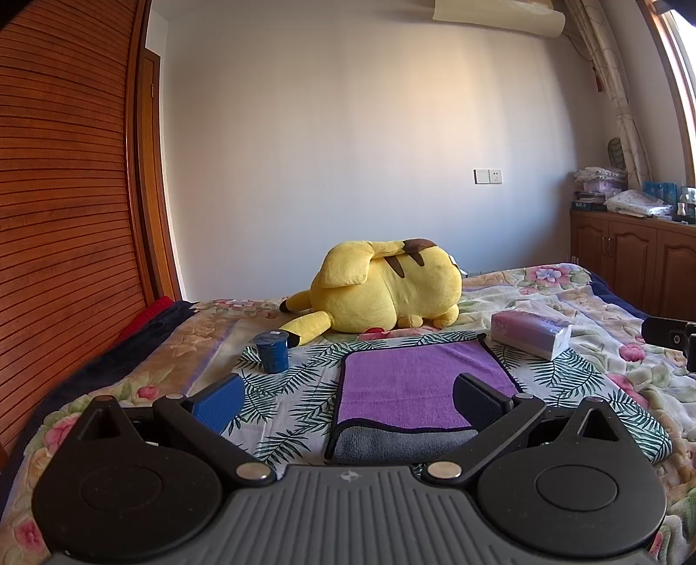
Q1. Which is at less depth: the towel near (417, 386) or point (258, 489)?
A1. Point (258, 489).

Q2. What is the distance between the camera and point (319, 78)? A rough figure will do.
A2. 150cm.

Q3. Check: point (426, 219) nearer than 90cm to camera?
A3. No.

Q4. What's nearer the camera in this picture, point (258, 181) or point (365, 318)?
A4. Point (365, 318).

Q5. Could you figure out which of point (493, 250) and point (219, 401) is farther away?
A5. Point (493, 250).

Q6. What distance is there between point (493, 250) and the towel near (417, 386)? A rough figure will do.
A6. 151cm.

